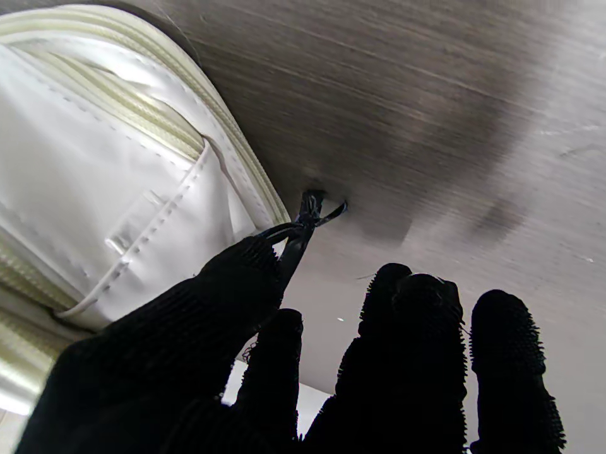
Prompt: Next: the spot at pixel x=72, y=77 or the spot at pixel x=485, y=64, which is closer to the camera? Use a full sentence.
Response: Between the spot at pixel x=485, y=64 and the spot at pixel x=72, y=77, the nearer to the camera turns out to be the spot at pixel x=485, y=64.

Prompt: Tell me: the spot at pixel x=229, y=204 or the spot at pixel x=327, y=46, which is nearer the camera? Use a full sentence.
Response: Of the spot at pixel x=229, y=204 and the spot at pixel x=327, y=46, nearest the camera position is the spot at pixel x=327, y=46.

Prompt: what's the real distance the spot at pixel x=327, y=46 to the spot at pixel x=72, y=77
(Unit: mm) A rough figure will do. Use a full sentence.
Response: A string stretched from the spot at pixel x=327, y=46 to the spot at pixel x=72, y=77 would measure 79 mm.

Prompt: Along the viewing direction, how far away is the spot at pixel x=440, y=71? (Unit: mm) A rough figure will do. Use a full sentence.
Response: The depth at the spot at pixel x=440, y=71 is 92 mm.

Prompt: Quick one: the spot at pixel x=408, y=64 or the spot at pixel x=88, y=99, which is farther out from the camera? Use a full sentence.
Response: Depth comparison of the spot at pixel x=88, y=99 and the spot at pixel x=408, y=64: the farther is the spot at pixel x=88, y=99.

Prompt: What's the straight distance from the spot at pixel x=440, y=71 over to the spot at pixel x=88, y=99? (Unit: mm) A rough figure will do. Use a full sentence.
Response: The straight-line distance between the spot at pixel x=440, y=71 and the spot at pixel x=88, y=99 is 106 mm.

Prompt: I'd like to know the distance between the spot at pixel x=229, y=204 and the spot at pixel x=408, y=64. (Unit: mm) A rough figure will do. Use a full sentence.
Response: Measured point to point, the spot at pixel x=229, y=204 and the spot at pixel x=408, y=64 are 75 mm apart.

